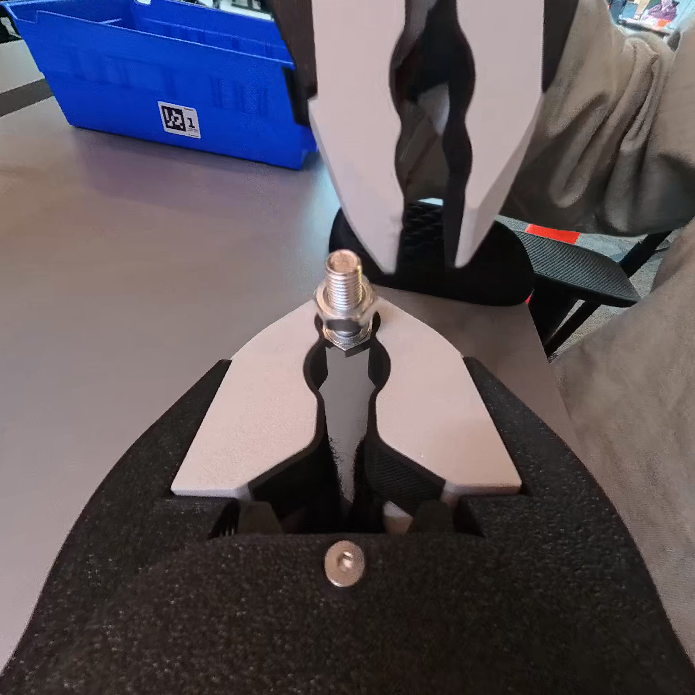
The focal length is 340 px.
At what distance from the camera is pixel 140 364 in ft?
0.664

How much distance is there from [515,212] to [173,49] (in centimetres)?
34.9

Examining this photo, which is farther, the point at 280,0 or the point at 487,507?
the point at 280,0

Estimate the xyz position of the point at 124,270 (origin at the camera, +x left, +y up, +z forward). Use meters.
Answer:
(0.162, 0.057, 0.247)

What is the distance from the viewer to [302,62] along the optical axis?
0.089 metres

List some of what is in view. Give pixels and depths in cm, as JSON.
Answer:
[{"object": "grey worktop", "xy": [113, 269], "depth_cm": 24.6}, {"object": "steel bolt", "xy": [344, 291], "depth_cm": 9.1}]

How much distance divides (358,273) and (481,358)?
18.5 cm

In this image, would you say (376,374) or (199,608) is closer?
(199,608)

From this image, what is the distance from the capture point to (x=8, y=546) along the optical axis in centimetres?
14.4

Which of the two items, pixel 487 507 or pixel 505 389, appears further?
pixel 505 389

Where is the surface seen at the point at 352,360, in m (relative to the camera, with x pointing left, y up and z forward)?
(-0.004, -0.007, 0.228)

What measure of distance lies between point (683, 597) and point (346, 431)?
164 mm

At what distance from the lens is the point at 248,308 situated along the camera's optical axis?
24.3cm

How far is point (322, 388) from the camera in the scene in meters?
0.212

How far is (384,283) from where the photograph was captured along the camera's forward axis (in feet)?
0.913

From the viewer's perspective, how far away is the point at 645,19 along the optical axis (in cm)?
419.7

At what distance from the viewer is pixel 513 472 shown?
68 mm

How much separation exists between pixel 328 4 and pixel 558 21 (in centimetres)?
6.6
